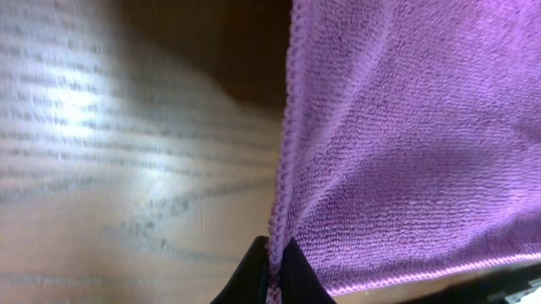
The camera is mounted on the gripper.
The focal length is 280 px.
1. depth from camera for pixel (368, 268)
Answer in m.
Seen from the camera, pixel (368, 268) lies at a depth of 0.153 m.
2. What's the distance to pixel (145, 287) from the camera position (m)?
The camera depth at pixel (145, 287) is 0.162 m.
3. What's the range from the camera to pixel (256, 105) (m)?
Measured from the camera, pixel (256, 105) is 0.119 m away.
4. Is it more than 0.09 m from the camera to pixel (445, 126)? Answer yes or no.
yes
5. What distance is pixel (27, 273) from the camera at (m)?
Pixel (27, 273) has a depth from the camera of 0.128 m.
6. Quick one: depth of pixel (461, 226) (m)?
Looking through the camera, pixel (461, 226) is about 0.178 m away.
